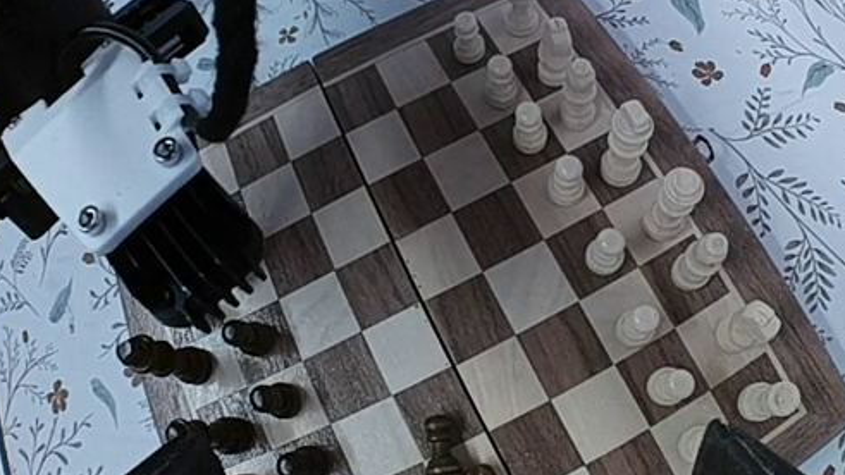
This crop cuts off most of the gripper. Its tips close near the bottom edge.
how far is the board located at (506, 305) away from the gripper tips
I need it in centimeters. 14.8 cm
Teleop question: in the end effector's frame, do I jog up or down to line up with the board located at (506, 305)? down
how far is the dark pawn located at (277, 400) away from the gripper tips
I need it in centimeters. 14.4 cm
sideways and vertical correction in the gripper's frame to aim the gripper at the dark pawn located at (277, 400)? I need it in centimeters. left 6.8 cm and down 8.6 cm
